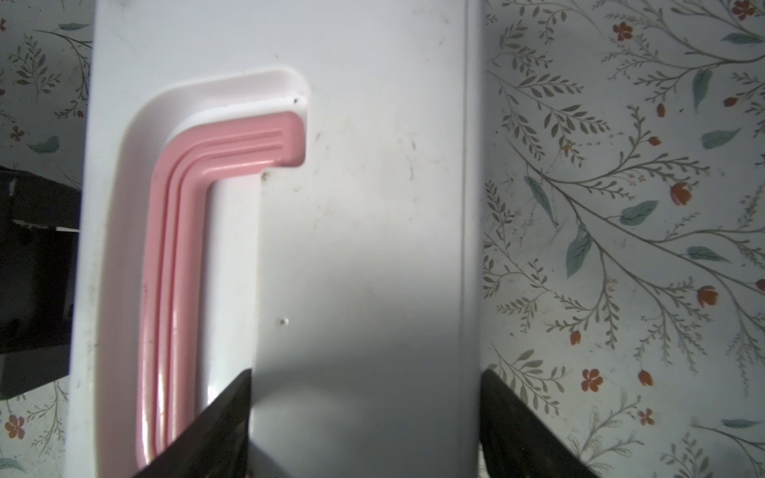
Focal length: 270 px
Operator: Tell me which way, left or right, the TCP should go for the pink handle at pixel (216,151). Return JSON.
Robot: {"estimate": "left"}
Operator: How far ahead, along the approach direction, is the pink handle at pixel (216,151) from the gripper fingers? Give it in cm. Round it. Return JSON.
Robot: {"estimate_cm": 3}
